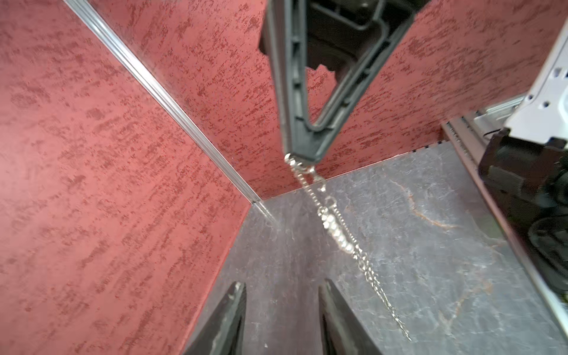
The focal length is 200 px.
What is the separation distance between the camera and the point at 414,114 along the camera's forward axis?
0.553 m

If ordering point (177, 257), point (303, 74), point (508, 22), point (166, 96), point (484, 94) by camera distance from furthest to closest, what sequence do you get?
point (166, 96) → point (177, 257) → point (484, 94) → point (508, 22) → point (303, 74)

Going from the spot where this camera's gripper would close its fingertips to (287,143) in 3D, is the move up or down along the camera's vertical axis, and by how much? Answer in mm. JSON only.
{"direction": "up", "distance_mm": 65}

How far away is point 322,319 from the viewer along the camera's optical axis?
91mm

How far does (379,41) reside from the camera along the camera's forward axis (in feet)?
0.297

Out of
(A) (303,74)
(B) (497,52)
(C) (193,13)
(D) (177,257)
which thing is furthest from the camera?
(D) (177,257)

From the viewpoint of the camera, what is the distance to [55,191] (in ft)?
1.482

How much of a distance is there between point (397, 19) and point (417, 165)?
505 millimetres

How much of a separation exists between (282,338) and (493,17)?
74.2 centimetres

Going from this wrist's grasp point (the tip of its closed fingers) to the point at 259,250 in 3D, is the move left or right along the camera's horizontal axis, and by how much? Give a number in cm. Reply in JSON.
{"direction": "left", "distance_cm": 7.1}

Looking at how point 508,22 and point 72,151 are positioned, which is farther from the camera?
point 72,151

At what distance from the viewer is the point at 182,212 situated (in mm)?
673

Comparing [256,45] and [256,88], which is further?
[256,88]

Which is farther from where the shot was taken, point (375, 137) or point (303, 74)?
point (375, 137)

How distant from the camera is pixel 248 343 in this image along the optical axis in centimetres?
44.2

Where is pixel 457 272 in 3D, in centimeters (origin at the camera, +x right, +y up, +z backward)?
(27.8, -14.2, -31.6)

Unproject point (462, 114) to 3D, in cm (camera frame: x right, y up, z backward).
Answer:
(47.4, 15.2, -52.4)

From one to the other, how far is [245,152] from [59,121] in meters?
0.508

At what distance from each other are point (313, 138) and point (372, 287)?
15.01 inches

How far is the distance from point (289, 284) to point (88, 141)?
2.050 feet

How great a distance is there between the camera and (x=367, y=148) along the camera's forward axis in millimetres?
651

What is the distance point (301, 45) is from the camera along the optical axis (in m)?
0.085

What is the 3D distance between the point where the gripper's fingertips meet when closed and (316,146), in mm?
65

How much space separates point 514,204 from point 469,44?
346 mm

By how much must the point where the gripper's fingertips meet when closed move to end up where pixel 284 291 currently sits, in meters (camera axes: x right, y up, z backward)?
(0.006, -0.209, -0.385)

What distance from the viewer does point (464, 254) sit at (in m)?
0.326

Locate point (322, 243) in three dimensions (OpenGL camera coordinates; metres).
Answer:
(0.103, -0.162, -0.510)
